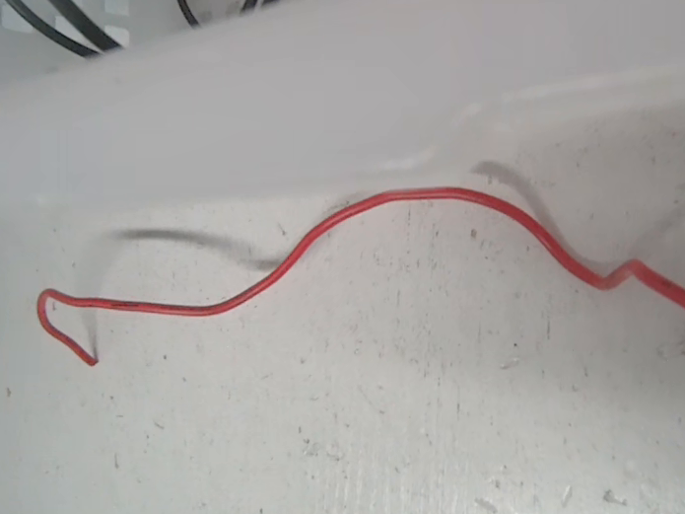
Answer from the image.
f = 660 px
* **farther one between the surface at (44, 304) and the surface at (410, 331):** The surface at (44, 304).
* **the surface at (10, 513) z distance from camera:** 32.4cm.
* **farther from lens, the surface at (32, 391) or the surface at (561, 370):** The surface at (32, 391).
